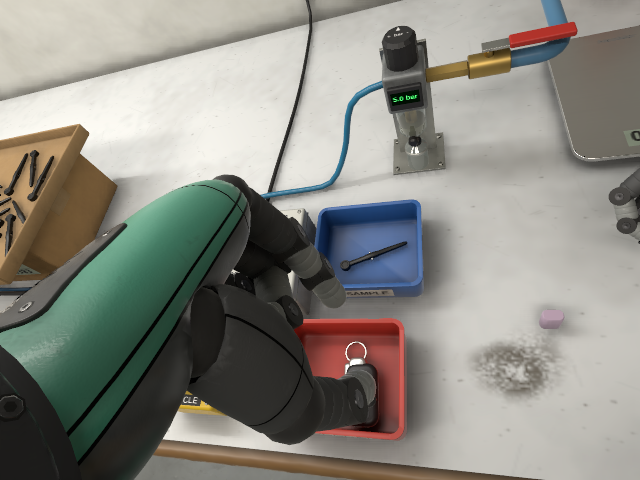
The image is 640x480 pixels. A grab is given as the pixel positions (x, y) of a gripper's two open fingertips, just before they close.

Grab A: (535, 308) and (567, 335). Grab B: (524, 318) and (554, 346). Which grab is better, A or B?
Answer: A

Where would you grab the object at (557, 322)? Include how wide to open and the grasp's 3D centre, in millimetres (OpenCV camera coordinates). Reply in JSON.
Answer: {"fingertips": [[547, 306], [554, 338]], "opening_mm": 33, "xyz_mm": [231, 82, 403]}

